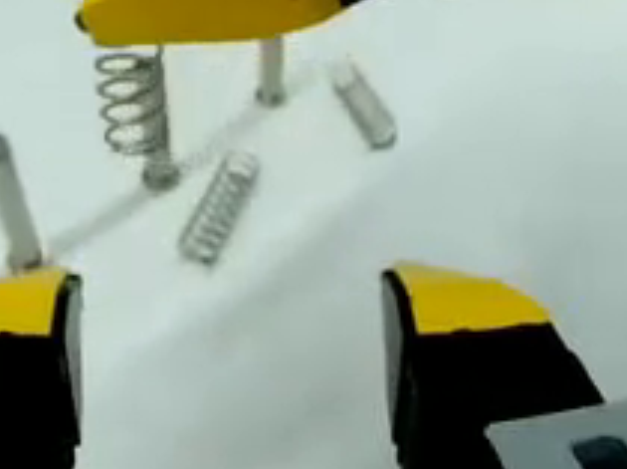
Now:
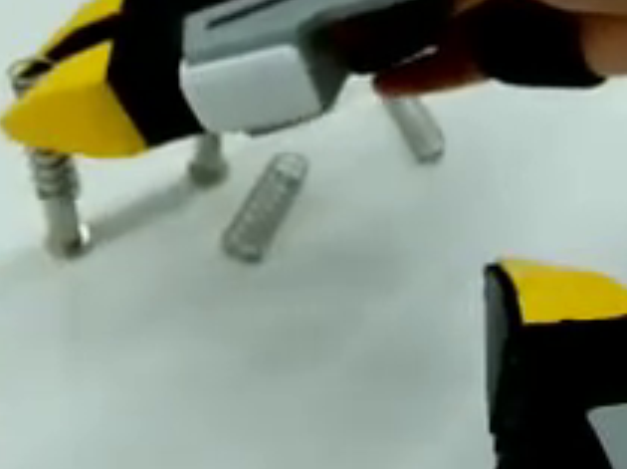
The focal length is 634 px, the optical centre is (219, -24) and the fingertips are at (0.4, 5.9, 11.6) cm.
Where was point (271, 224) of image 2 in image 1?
[227, 224]
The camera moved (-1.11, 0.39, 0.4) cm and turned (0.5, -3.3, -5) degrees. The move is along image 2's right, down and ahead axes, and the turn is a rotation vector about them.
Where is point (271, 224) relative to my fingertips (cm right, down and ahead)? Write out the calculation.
In image 1: (227, 224)
Lens distortion: too large to triangulate
Depth ≈ 22.4 cm
Right of the camera ≈ 2.0 cm
Down from the camera ≈ 9.3 cm
Offset = (right, down, depth) - fingertips = (2.0, 9.3, 22.4) - (0.4, 5.9, 11.6) = (1.6, 3.4, 10.8) cm
If I closed now, would that point be between the fingertips? no
